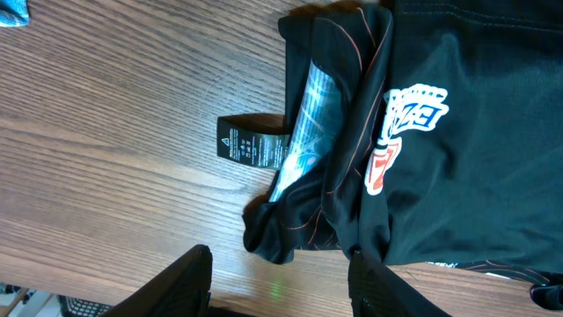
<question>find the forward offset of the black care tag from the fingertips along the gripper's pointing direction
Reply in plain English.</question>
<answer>The black care tag lies ahead of the gripper tips, along the gripper axis, by 3.6 inches.</answer>
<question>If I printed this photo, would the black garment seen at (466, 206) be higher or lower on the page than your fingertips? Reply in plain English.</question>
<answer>In the photo, the black garment seen at (466, 206) appears higher than the fingertips.</answer>
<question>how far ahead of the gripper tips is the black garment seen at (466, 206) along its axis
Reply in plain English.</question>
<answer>Looking down the gripper's axis, the fingertips are behind the black garment seen at (466, 206) by 3.1 inches.</answer>
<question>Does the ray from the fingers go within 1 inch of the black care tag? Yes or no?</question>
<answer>yes</answer>
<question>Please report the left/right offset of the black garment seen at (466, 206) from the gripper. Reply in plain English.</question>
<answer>The side offset from the fingertips to the black garment seen at (466, 206) works out to 4.6 inches right.</answer>
